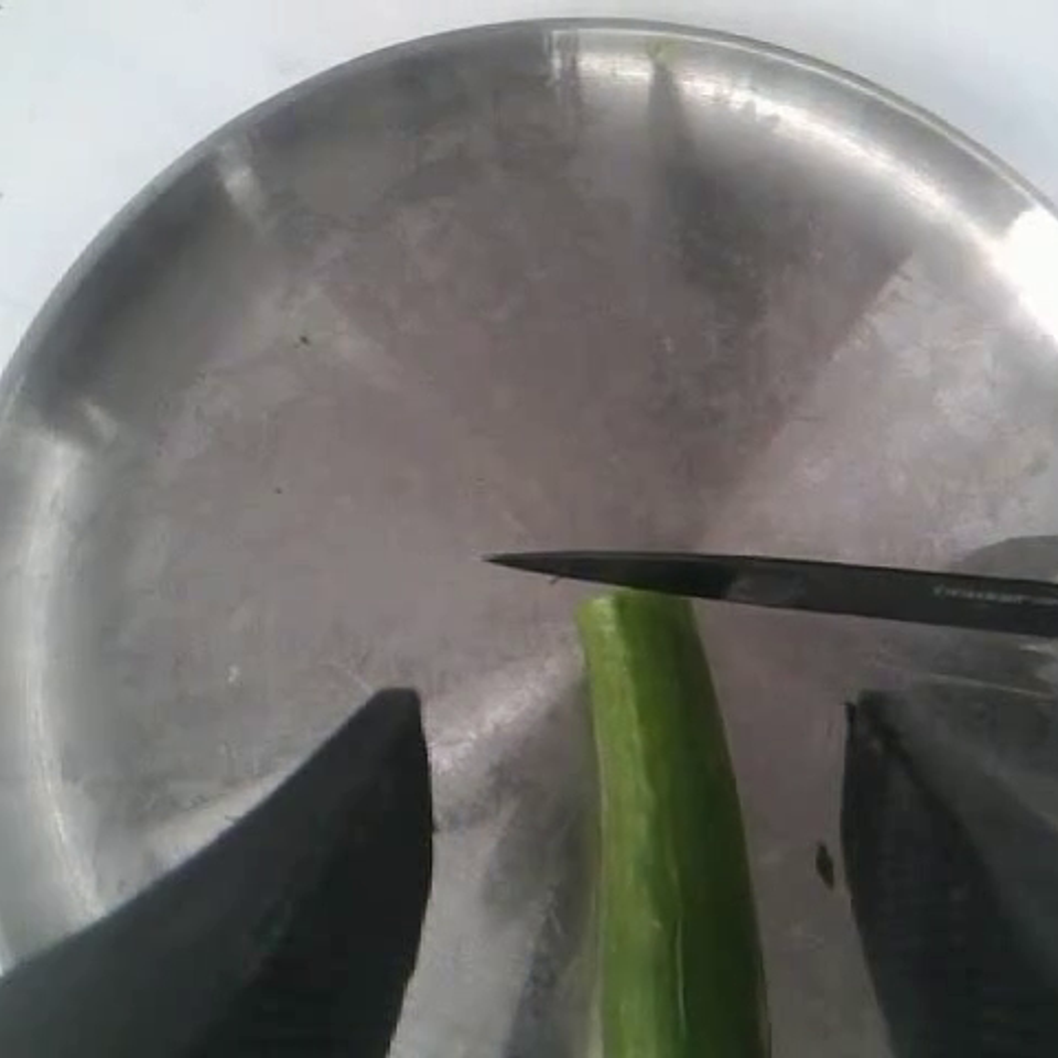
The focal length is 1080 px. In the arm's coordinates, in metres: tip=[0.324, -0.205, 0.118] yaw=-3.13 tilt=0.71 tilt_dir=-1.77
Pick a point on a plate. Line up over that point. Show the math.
Plate: pixel (530, 285)
Spot straight below the gripper: (540, 805)
Error right in the picture: about -0.007 m
Error up in the picture: about 0.110 m
Picture right, in the arm's axes = (cos(yaw), sin(yaw)) = (cos(-3.13), sin(-3.13)) = (-1.000, -0.012)
Picture up, in the arm's axes = (-sin(yaw), cos(yaw)) = (0.012, -1.000)
Move = error right * picture right + error up * picture up = -0.007 * (-1.000, -0.012) + 0.110 * (0.012, -1.000) = (0.008, -0.110) m
Target = tip + move = (0.324, -0.205) + (0.008, -0.110) = (0.332, -0.315) m
Distance to move = sqrt(0.008^2 + (-0.110)^2) = 0.110 m
Lined up already (within 0.02 m)? 0.110 >= 0.02, so no
